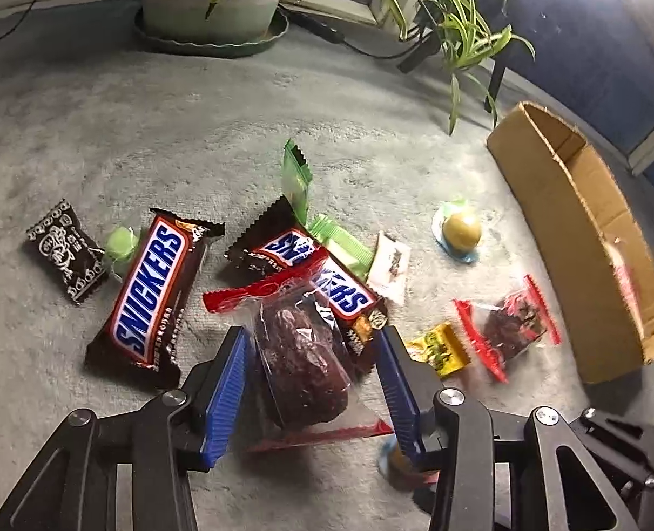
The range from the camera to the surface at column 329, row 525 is 11.1 centimeters.
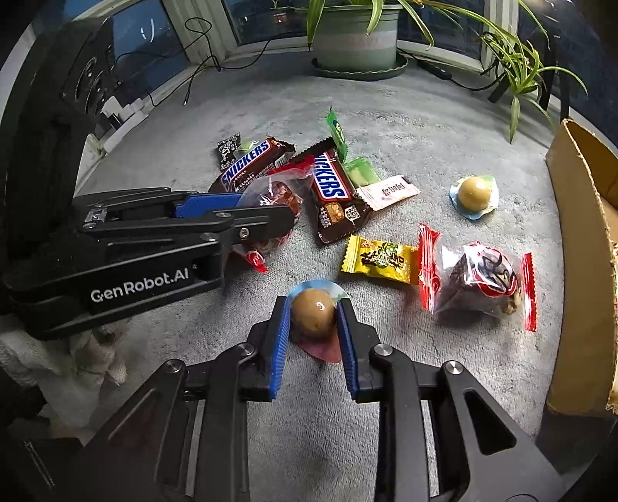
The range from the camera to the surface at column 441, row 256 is 13.5 centimeters.
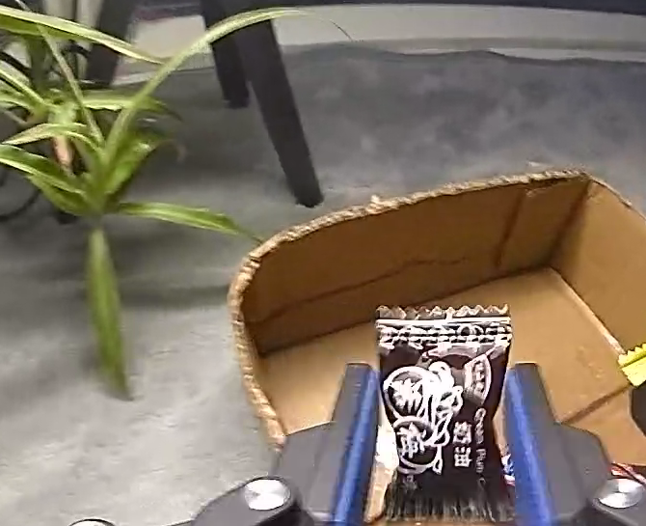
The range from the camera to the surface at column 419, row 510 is 11.0 centimeters.
